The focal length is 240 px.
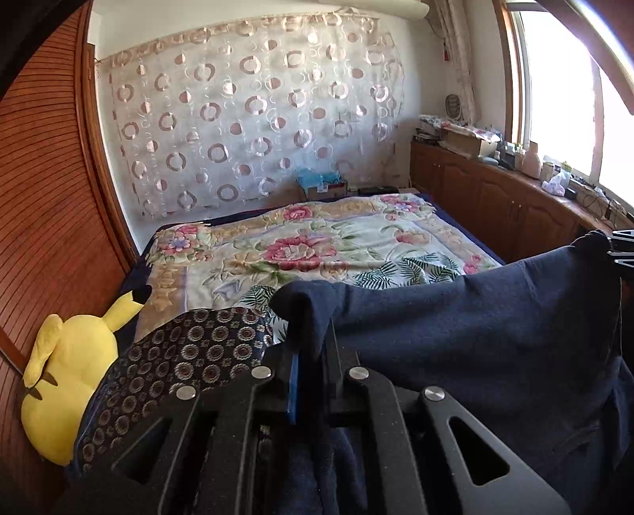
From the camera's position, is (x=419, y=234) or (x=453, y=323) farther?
(x=419, y=234)

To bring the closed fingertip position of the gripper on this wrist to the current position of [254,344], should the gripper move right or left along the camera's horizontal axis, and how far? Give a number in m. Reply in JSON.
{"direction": "left", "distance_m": 0.041}

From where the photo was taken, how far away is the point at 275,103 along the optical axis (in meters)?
1.390

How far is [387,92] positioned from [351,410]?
6.627 ft

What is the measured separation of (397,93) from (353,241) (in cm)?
144.7

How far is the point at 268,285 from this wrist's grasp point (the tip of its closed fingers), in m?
0.615

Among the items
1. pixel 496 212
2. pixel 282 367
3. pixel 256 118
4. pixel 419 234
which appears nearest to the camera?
pixel 282 367

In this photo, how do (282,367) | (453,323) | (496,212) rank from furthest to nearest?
(496,212) → (453,323) → (282,367)

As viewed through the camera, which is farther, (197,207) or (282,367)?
(197,207)

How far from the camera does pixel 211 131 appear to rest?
4.545 feet

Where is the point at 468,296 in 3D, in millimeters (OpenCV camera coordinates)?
(151, 28, 199)

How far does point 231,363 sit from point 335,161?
179.7 centimetres

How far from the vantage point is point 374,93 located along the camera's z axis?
1436 mm

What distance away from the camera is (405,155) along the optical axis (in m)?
1.782

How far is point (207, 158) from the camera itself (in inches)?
58.14

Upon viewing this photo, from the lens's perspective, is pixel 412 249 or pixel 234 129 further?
pixel 234 129

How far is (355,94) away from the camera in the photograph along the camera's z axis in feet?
4.708

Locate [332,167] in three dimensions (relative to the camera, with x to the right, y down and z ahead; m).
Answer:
(0.163, -0.746, 1.737)

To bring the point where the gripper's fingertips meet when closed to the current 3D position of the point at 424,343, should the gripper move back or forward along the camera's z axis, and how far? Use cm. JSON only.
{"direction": "forward", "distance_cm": 3.3}

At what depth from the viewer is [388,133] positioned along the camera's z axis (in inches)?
64.45

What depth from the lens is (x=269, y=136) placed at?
1.516 m

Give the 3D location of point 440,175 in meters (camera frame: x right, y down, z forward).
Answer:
(0.968, -0.679, 1.549)

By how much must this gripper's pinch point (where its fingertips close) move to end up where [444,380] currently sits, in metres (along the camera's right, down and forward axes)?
(0.097, 0.047, 0.015)

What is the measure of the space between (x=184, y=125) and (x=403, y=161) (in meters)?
1.708

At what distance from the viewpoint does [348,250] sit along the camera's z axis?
871 mm

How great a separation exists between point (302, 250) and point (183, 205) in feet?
4.033

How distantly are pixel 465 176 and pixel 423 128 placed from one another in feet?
1.899
